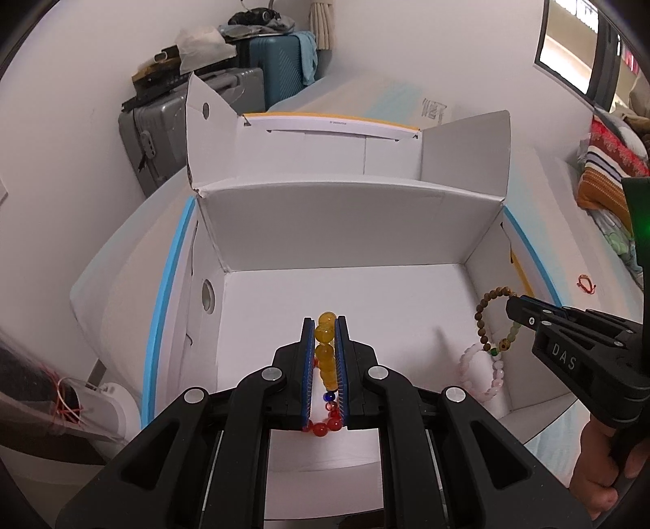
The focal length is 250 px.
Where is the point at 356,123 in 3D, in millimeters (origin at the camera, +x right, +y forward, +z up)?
(58, 390, 257)

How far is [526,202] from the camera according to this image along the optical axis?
0.489m

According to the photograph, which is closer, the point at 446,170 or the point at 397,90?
the point at 446,170

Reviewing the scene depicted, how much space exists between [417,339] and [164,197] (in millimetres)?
475

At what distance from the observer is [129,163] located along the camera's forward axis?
1.876ft

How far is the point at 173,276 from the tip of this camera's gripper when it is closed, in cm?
10.8

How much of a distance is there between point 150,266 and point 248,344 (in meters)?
0.190

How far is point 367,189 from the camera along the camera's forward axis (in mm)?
216

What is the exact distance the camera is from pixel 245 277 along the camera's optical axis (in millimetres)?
284

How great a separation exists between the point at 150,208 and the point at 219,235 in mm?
273

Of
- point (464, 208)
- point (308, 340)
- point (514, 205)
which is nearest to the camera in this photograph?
point (308, 340)

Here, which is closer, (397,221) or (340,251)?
(397,221)

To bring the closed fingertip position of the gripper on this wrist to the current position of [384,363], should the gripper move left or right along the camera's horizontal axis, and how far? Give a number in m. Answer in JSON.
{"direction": "right", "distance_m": 0.062}

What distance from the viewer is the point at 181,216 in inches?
6.82

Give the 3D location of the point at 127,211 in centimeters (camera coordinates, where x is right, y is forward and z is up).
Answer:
(-66.2, 63.7, 19.0)

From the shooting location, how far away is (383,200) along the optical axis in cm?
22.8

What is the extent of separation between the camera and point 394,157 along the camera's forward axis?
42.2cm

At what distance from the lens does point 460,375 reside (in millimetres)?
229

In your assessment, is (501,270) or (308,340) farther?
(501,270)

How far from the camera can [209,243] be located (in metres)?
0.232

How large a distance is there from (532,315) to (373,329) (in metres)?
0.165

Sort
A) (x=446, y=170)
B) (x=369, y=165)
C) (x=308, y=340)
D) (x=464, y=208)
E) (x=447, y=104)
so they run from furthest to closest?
(x=447, y=104)
(x=369, y=165)
(x=446, y=170)
(x=464, y=208)
(x=308, y=340)

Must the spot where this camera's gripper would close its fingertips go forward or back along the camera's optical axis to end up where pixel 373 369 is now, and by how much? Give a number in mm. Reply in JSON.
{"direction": "back", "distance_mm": 56}

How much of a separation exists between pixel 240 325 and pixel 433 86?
1249 mm

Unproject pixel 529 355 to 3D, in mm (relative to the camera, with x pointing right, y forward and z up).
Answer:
(226, 192, -97)

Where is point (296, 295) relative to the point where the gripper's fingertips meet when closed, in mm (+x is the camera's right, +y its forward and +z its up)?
(-30, 146, 4)

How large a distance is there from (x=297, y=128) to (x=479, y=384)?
460 millimetres
